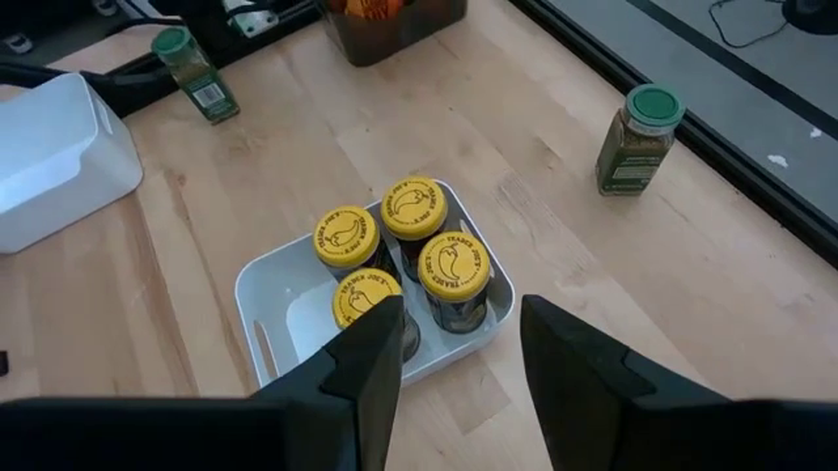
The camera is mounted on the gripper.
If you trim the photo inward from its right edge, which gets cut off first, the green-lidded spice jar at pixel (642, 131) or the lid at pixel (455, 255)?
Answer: The green-lidded spice jar
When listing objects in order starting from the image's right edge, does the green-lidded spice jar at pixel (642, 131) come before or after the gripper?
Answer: Before
